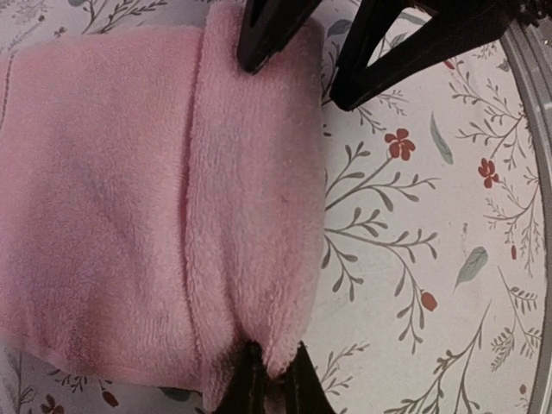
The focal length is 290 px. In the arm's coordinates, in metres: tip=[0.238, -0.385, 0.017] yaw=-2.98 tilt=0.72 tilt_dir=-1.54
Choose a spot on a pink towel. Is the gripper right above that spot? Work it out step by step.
Pink towel: pixel (161, 168)
Where the gripper would land: (274, 351)
Offset right in the picture ≈ -0.044 m
Offset up in the picture ≈ 0.067 m
Picture right, in the arm's axes = (cos(yaw), sin(yaw)) = (cos(-2.98), sin(-2.98)) = (-0.987, -0.161)
Picture up, in the arm's axes = (-sin(yaw), cos(yaw)) = (0.161, -0.987)
Move = offset right × picture right + offset up × picture up = -0.044 × (-0.987, -0.161) + 0.067 × (0.161, -0.987) = (0.054, -0.059) m
New position = tip + move = (0.238, -0.385) + (0.054, -0.059) = (0.292, -0.444) m
Distance to move = √(0.054² + (-0.059)²) = 0.080 m
Lined up (within 0.02 m)? 0.080 ≥ 0.02, so no
